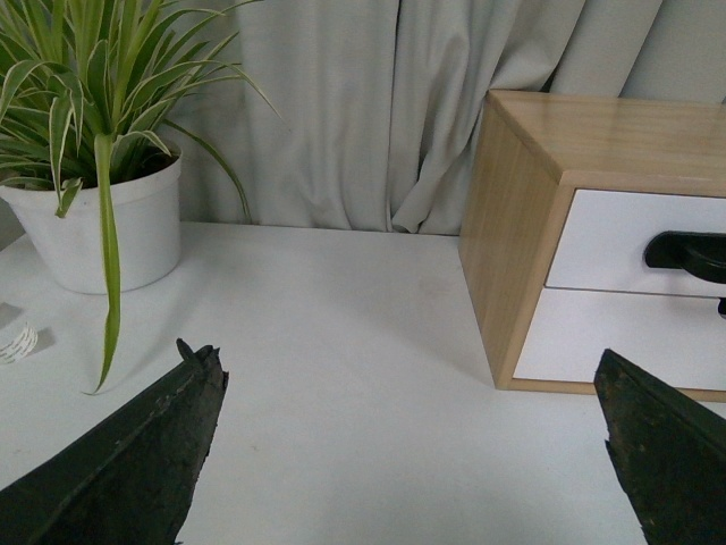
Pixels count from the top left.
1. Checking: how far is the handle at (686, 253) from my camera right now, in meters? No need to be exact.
About 0.30 meters.
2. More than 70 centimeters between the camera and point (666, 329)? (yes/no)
No.
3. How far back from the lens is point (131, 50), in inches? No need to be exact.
About 15 inches.
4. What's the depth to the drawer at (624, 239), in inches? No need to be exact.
About 12 inches.
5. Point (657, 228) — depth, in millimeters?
About 309 millimeters.
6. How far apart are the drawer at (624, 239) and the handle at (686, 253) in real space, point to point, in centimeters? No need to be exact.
About 4 centimeters.
